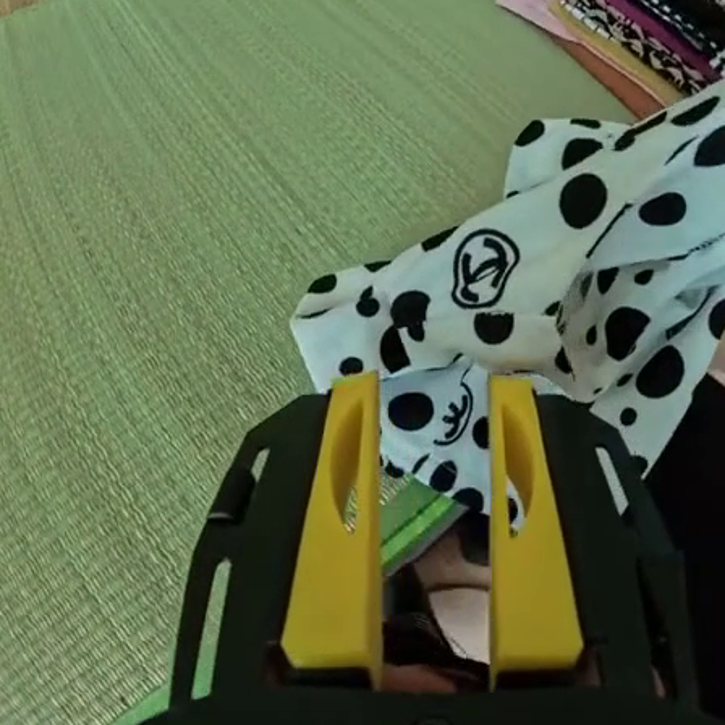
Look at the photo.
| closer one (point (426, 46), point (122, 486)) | point (122, 486) |
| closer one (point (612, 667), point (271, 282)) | point (612, 667) |
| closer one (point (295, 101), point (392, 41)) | point (295, 101) |
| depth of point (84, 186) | 34 cm |
